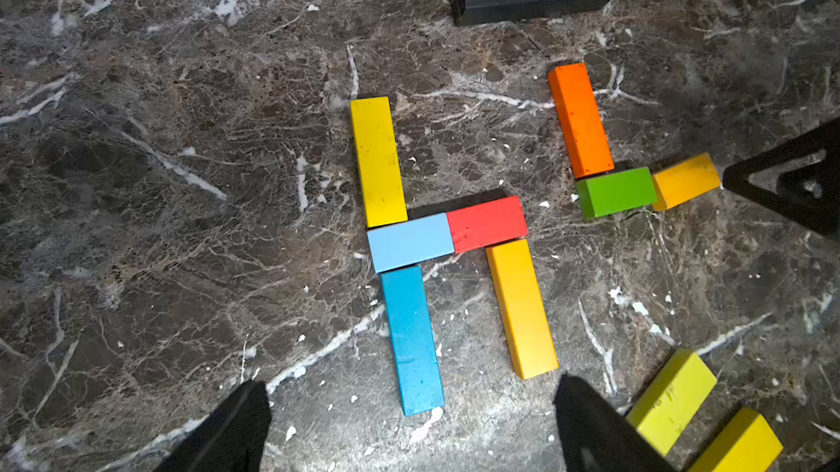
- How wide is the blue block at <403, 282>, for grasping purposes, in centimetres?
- 2.9 cm.
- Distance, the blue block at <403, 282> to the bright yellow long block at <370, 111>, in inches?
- 4.7 in.
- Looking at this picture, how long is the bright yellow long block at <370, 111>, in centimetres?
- 9.0 cm.
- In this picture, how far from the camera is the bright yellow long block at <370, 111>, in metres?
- 0.274 m.
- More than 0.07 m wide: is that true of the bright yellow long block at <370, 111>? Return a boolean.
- False
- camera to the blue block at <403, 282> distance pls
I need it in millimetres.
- 257 mm.
